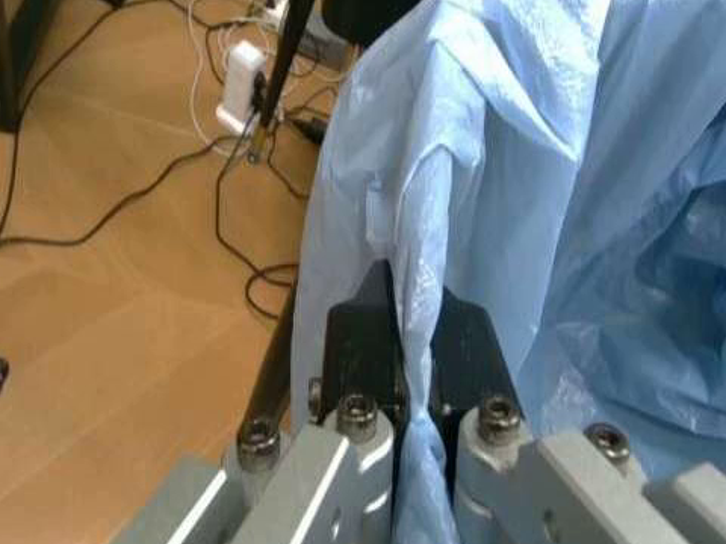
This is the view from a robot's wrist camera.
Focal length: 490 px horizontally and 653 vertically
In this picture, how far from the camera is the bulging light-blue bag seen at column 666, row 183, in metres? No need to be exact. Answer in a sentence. In this image, the depth of the bulging light-blue bag seen at column 666, row 183 is roughly 0.17 metres.
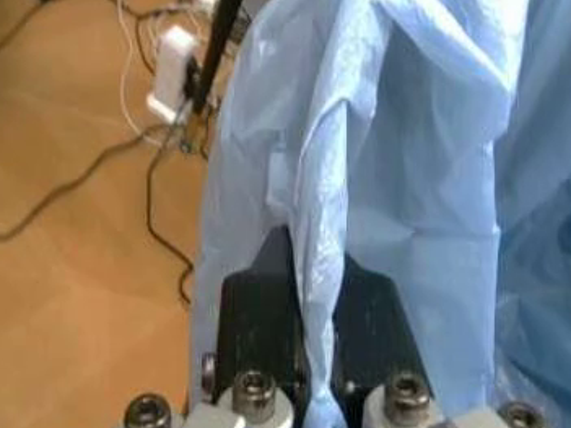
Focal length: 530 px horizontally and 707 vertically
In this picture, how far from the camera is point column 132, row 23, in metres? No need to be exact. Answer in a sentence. In this image, the depth of point column 132, row 23 is roughly 1.50 metres.
